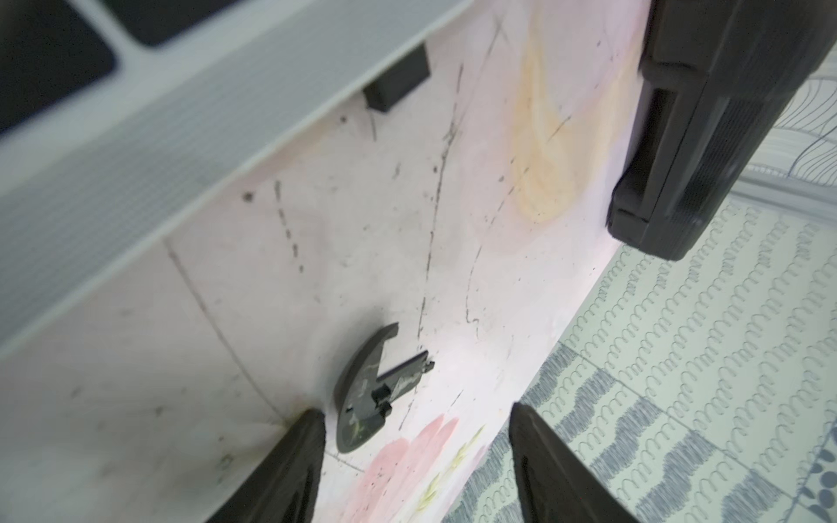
In the wrist view, how should the gripper be shifted to sit in line with the black case seen at (730,55), in centimetres? Round it. Answer in a sentence. The end effector points straight at the black case seen at (730,55) after shifting 14 cm to the right and 10 cm up.
What's the remaining forward stroke to the black case seen at (730,55), in centimetres? Round it. Answer in a sentence. The forward offset of the black case seen at (730,55) from the gripper's fingertips along the gripper's axis is 9 cm.
